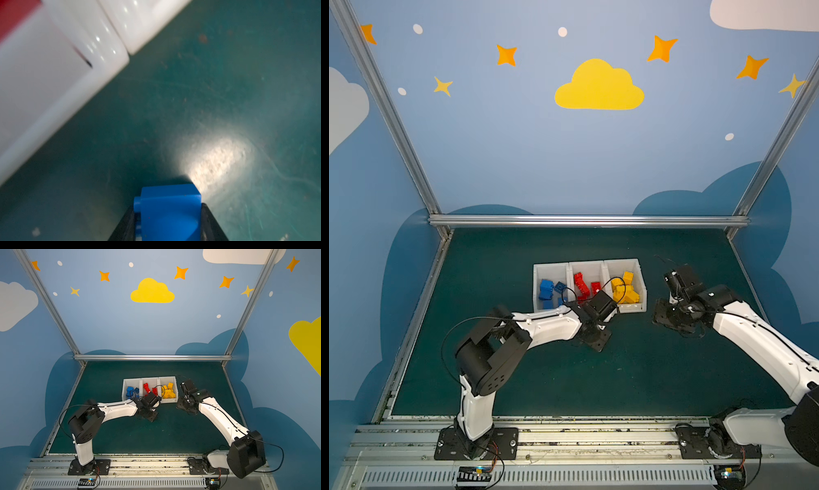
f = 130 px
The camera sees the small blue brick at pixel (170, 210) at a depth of 3 in.
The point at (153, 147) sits 4 in from the camera.
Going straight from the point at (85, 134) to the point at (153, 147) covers 2 in.
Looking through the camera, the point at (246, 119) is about 4 in away.
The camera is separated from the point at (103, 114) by 4 in.
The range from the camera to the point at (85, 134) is 4 in.
